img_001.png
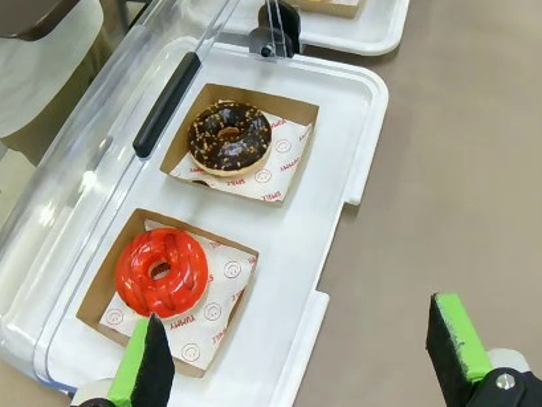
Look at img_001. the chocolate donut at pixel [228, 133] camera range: 52cm.
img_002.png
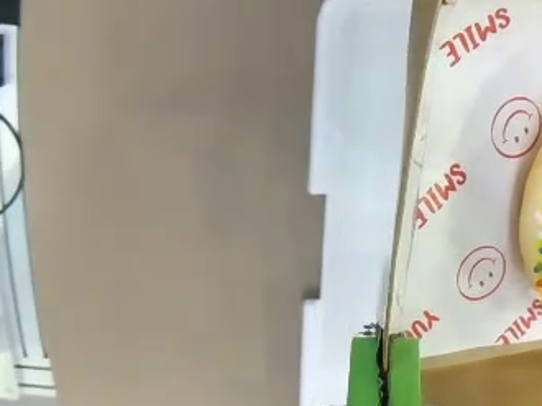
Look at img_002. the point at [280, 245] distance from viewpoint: 53cm.
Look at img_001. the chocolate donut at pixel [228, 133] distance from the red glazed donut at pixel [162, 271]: 17cm.
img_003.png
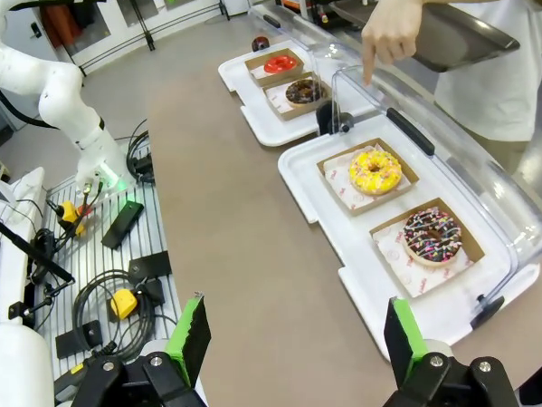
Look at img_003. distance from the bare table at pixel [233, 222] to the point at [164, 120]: 45cm.
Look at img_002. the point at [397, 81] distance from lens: 48cm.
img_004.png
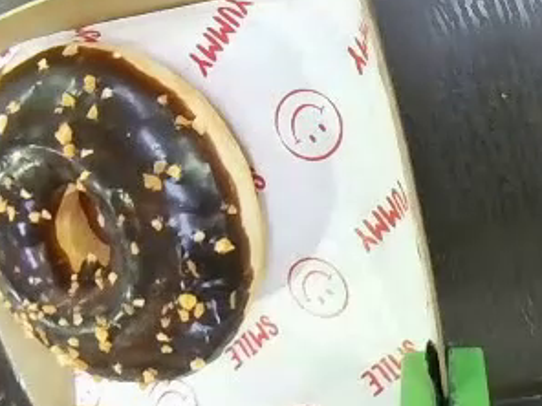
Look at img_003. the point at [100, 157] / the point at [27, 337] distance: 70cm.
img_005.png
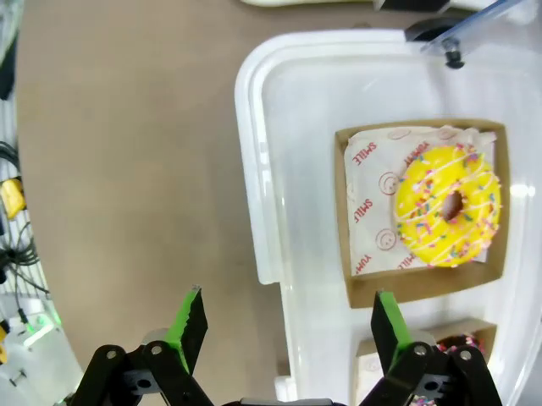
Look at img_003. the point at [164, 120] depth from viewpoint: 87cm.
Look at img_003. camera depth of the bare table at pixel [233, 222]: 60cm.
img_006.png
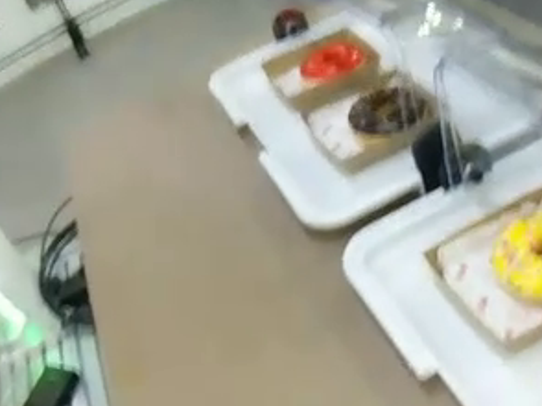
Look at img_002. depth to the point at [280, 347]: 56cm.
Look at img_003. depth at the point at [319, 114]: 65cm.
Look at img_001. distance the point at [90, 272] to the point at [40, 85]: 41cm.
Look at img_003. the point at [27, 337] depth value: 29cm.
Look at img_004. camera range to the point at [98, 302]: 17cm.
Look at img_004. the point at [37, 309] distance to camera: 18cm.
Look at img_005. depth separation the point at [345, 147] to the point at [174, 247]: 4cm.
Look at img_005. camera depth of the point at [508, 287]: 24cm.
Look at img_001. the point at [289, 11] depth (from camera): 56cm.
